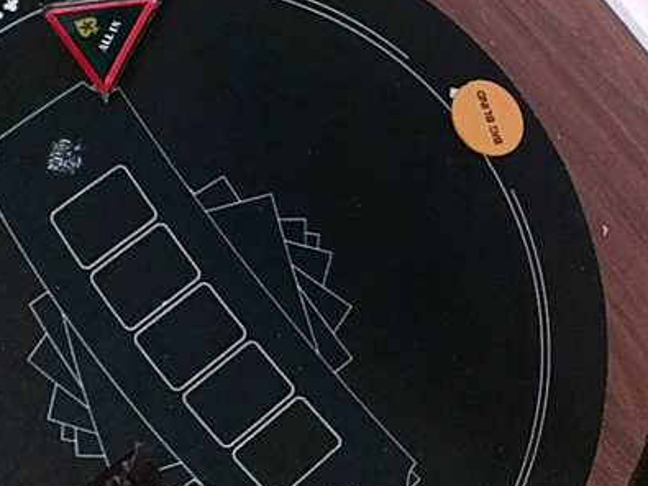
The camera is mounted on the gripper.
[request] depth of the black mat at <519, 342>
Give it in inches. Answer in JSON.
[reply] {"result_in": 11.8}
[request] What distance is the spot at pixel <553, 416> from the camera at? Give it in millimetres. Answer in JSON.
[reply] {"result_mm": 297}
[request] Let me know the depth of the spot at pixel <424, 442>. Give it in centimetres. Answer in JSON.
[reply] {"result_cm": 27.7}
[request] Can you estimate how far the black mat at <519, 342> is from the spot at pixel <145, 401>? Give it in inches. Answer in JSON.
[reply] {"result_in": 7.9}
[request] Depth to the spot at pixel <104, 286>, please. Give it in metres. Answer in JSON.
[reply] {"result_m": 0.252}
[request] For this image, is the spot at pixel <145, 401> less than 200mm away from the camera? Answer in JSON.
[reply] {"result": false}
